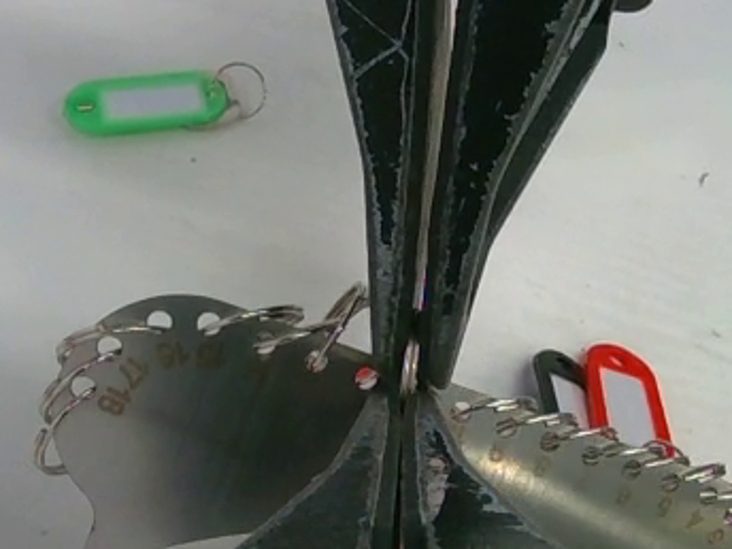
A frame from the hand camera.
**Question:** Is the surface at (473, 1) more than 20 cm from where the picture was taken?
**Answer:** No.

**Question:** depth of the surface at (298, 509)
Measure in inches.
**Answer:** The depth is 3.6 in.

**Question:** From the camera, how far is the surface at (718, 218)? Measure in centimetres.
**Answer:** Estimated at 27.5 cm.

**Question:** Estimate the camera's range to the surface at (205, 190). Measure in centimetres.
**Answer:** The depth is 25.2 cm.

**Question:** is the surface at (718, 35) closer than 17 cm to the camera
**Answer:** No.

